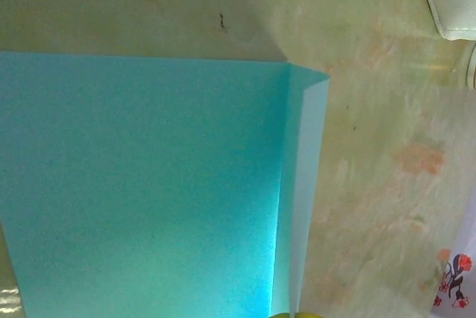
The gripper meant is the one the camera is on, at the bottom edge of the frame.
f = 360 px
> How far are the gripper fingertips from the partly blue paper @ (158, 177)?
2.2 inches.
